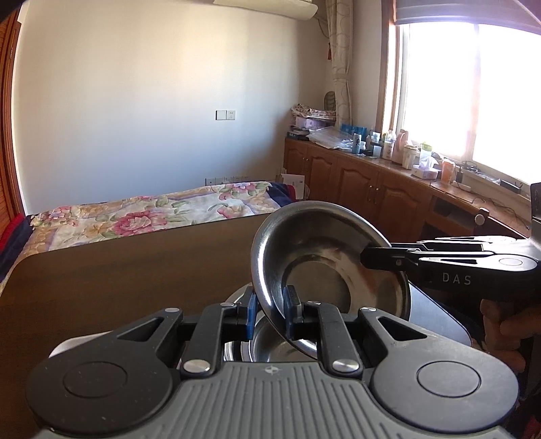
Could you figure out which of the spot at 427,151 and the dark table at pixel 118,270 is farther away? spot at 427,151
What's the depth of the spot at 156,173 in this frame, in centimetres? 188.4
